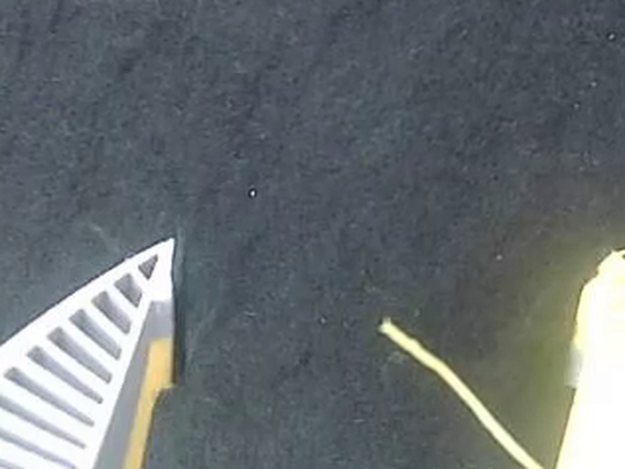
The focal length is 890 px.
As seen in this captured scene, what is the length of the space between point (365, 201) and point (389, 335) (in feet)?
0.100

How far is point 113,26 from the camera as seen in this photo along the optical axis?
0.214 metres

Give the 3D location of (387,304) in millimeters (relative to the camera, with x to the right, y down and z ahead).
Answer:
(17, 15, 205)

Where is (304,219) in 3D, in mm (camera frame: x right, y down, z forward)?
(-2, -3, 207)

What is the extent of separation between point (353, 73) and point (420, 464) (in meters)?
0.088

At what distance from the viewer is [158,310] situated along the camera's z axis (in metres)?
0.122

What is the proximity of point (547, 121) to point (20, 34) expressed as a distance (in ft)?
0.422

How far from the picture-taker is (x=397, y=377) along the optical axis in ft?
0.665

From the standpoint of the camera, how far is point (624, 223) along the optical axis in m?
0.204

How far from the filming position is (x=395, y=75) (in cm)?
21.0

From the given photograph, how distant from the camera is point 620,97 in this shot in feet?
0.679

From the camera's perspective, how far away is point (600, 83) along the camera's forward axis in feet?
0.680

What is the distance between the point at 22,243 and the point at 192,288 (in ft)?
0.139

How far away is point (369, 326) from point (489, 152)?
48 millimetres

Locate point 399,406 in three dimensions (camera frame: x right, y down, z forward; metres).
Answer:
(0.019, 0.037, 0.202)

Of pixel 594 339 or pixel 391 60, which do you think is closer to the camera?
pixel 594 339

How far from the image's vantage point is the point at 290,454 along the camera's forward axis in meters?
0.202

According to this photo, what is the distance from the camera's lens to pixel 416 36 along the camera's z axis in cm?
21.0

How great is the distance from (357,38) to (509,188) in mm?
50

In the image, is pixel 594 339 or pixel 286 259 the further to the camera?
pixel 286 259
